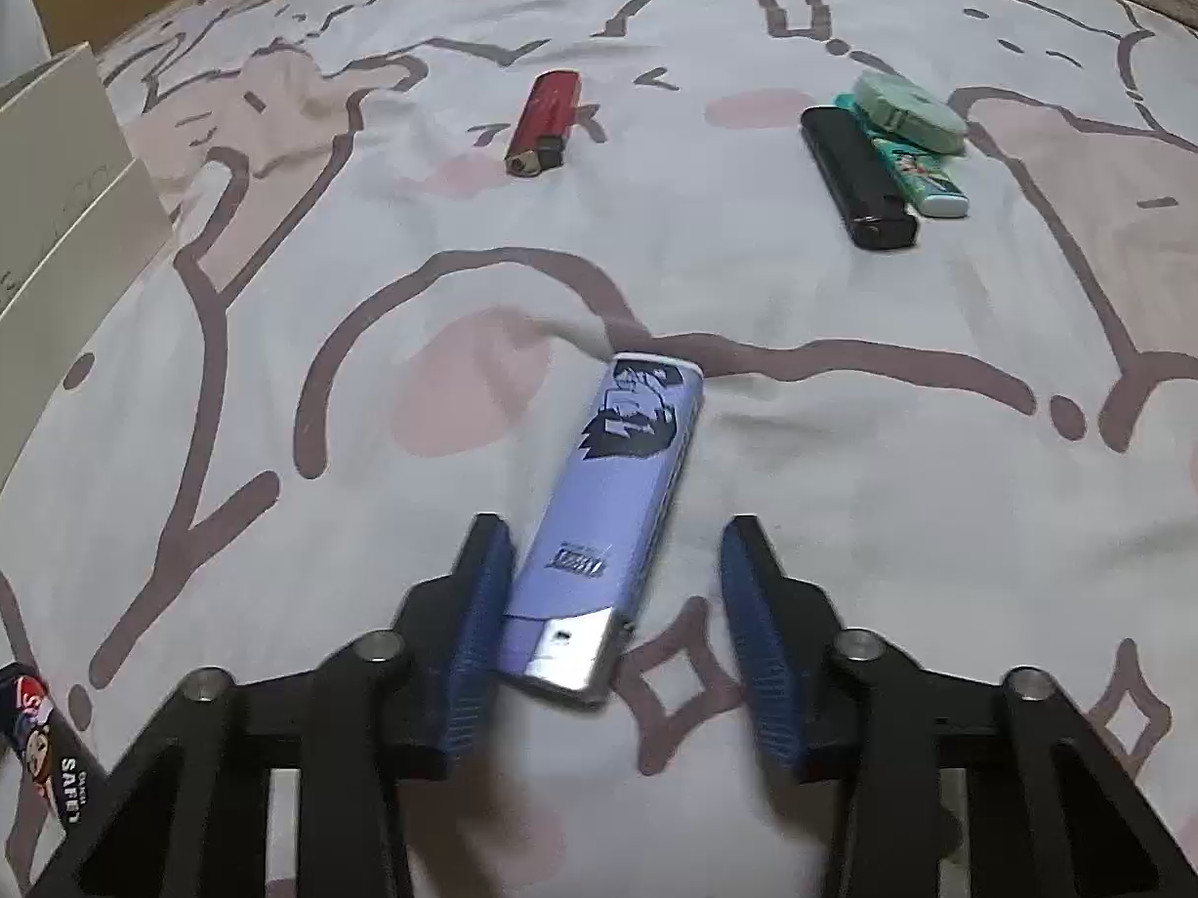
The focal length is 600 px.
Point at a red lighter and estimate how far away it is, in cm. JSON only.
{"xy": [539, 138], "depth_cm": 22.2}
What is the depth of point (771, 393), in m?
0.139
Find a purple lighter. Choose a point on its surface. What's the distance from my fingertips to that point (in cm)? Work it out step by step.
Where the fingertips would meet: at (622, 546), depth ≈ 12.9 cm
Purple lighter: at (588, 560), depth ≈ 11.0 cm
Forward = object depth − fingertip depth = 11.0 − 12.9 = -1.9 cm
Right of the fingertips ≈ -0.7 cm
Down from the fingertips ≈ -0.2 cm
Distance = √(forward² + right² + down²) = √((-1.9)² + (-0.7)² + (-0.2)²) = 2.0 cm
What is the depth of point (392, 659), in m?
0.074
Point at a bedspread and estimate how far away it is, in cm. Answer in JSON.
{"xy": [1087, 437], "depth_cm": 12.0}
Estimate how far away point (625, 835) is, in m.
0.084
